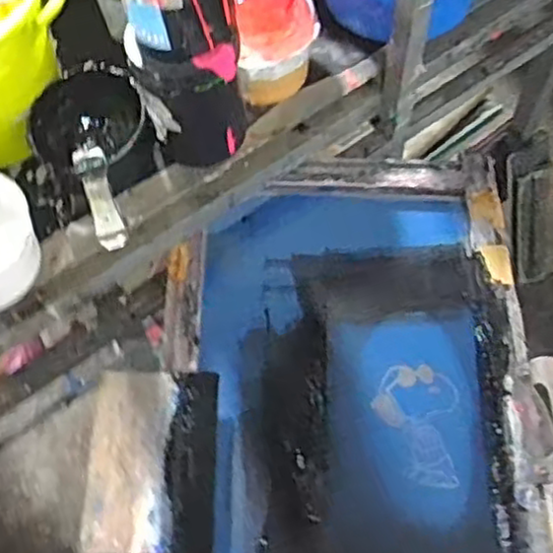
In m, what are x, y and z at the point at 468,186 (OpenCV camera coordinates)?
(0.243, -0.116, 0.904)

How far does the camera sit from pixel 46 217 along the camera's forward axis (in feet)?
2.561

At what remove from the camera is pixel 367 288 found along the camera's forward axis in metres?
0.873

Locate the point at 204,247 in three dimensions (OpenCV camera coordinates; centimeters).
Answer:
(-8.8, -3.7, 86.5)

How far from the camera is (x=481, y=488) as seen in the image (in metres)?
0.790

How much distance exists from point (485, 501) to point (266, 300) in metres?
0.308

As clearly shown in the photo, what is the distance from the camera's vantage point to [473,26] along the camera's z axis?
93.2 centimetres

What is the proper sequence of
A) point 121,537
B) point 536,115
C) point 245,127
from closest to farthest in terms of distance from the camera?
point 121,537 → point 245,127 → point 536,115

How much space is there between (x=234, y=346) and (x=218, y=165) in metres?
0.207

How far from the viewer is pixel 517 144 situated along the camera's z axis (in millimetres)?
1433

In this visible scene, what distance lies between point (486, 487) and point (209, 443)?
0.946 feet

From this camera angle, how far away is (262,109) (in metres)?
0.815

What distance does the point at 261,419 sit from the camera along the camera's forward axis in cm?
80.8

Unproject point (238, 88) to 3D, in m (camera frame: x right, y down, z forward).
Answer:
(-0.043, -0.210, 0.768)

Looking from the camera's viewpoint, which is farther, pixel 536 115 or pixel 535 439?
pixel 536 115

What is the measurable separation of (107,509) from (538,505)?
42.6 centimetres

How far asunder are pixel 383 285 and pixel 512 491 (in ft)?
0.821

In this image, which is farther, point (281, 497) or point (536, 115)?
point (536, 115)

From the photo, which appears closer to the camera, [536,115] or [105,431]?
[105,431]

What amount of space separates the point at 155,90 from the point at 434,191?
0.400m

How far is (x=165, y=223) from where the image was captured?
2.719 ft

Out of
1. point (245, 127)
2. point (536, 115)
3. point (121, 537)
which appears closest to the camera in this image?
point (121, 537)

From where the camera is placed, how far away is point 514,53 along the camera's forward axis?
1026 millimetres
